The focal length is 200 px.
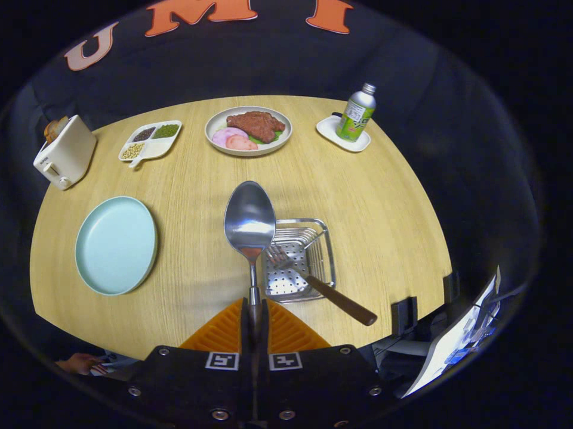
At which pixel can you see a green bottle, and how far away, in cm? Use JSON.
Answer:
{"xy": [357, 113], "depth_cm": 39.0}

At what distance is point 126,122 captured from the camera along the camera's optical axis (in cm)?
45.5

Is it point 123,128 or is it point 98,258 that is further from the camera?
point 123,128

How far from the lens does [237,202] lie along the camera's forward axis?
0.499 feet

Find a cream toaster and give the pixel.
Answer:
(64,152)

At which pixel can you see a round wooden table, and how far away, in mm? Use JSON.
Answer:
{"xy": [347, 196], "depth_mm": 384}

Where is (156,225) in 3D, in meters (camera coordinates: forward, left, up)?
(0.304, 0.238, -0.022)

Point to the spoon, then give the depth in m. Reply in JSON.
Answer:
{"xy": [249, 221], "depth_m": 0.149}

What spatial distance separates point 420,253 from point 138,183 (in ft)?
2.132

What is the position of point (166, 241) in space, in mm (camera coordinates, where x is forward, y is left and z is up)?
(293, 209, -54)

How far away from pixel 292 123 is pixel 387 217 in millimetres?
362

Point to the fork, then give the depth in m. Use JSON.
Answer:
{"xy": [322, 288], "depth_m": 0.182}

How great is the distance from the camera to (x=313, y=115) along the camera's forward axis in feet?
1.692

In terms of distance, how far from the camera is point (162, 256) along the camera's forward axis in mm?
281

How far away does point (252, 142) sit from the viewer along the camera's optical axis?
402mm

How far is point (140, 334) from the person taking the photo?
0.676 feet

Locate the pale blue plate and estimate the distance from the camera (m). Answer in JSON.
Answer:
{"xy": [115, 244], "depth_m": 0.260}

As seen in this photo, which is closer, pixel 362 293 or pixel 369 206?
pixel 362 293

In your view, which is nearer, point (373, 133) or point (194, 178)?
point (194, 178)

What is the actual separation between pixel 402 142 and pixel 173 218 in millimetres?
1024

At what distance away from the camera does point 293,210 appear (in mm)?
352

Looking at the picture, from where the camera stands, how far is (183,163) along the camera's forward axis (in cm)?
37.4

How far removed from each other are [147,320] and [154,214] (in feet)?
0.769
